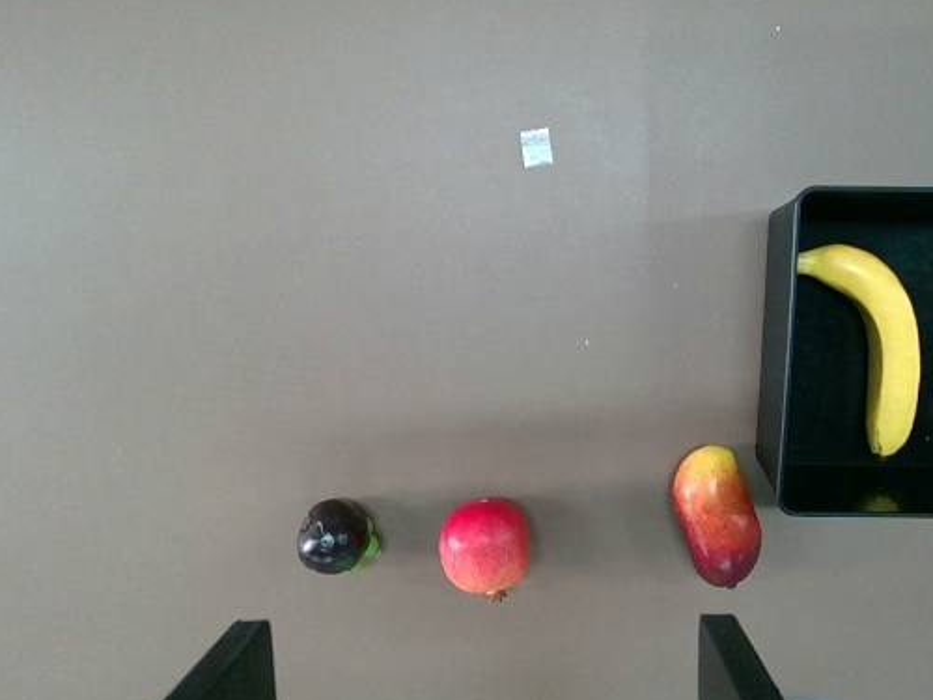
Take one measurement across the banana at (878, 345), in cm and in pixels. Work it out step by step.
True size ≈ 16.1 cm
Opposite edges: (837, 246), (912, 427)
Apparent size = √((912 - 837)² + (427 - 246)²) = 196 px
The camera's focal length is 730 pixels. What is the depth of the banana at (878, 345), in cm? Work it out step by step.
Depth = focal length · true size / apparent size = 730 · 16.1 / 196 = 60.0 cm
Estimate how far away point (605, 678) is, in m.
0.673
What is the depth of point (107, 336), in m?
0.638
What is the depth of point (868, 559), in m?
0.647
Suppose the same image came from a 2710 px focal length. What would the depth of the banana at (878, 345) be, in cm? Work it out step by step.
Depth = focal length · true size / apparent size = 2710 · 16.1 / 196 = 222.6 cm
